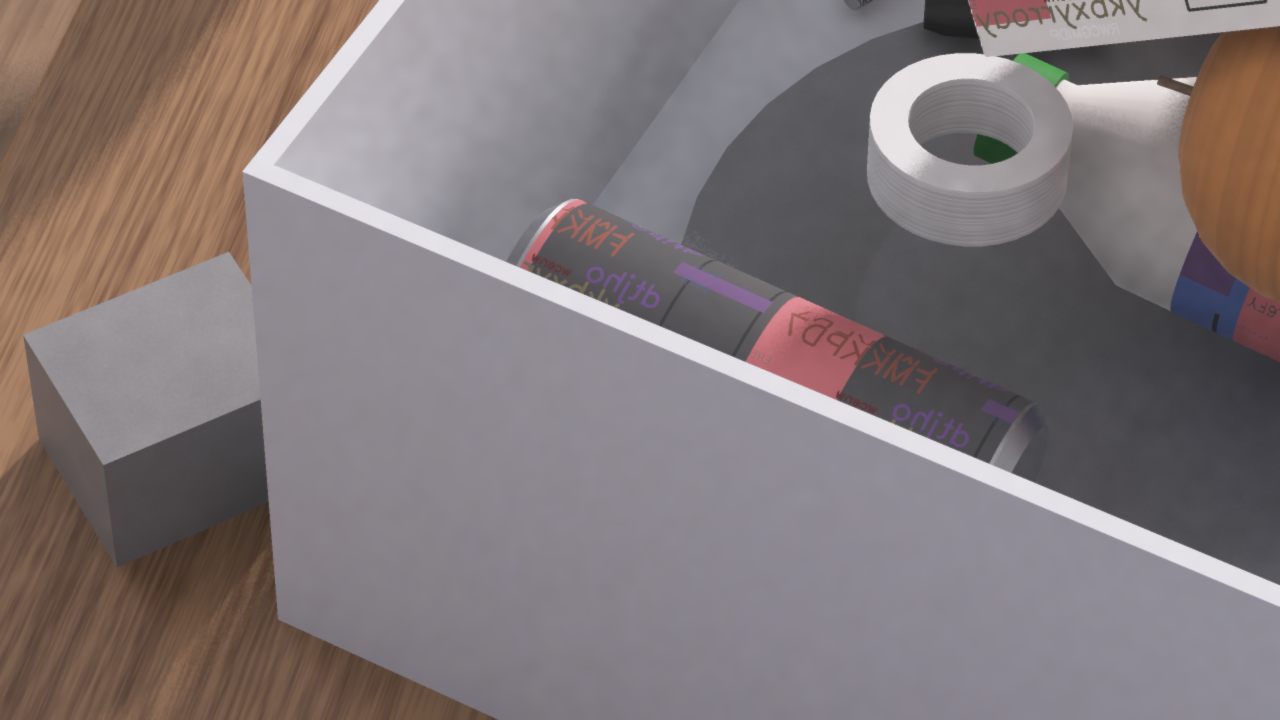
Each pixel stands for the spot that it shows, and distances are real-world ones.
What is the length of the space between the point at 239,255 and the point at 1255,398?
278mm

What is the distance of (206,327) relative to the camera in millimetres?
1013

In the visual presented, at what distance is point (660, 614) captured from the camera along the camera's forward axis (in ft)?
3.021

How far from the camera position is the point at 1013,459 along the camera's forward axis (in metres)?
0.934

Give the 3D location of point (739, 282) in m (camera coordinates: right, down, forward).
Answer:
(0.024, -0.019, 0.961)

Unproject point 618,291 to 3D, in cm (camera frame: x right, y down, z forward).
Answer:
(-0.5, -1.6, 95.5)

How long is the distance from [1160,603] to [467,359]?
166mm

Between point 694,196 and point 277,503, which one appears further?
point 694,196

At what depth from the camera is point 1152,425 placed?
1046mm

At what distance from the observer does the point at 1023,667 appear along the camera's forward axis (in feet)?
2.841

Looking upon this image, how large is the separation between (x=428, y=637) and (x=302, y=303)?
0.115 metres

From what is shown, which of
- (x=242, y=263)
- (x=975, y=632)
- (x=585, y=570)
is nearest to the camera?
(x=975, y=632)

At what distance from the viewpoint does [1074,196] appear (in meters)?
1.023

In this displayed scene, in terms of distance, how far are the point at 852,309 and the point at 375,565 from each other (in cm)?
17.1

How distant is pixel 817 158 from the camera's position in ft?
3.584

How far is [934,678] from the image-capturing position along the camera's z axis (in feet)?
2.905

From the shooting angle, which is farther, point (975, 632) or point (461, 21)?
point (461, 21)

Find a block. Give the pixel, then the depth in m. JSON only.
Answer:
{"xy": [155, 407], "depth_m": 0.996}
